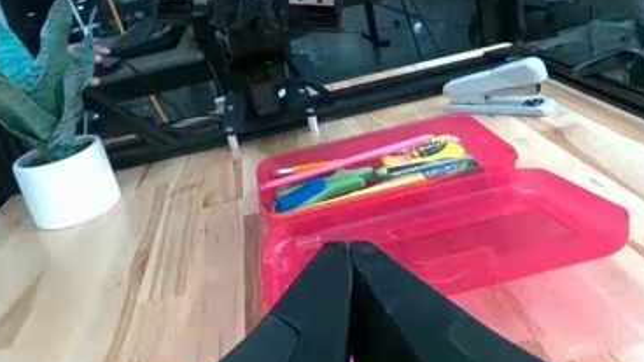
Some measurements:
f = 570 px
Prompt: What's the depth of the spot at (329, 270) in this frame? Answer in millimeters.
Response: 91 mm

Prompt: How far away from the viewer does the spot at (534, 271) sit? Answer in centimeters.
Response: 38.5 cm

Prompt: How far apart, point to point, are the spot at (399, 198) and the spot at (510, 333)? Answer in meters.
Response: 0.151 m

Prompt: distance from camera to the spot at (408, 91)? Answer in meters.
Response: 0.771 m

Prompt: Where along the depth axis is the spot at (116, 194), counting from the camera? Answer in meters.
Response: 0.646 m

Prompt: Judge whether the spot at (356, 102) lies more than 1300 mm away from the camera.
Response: no

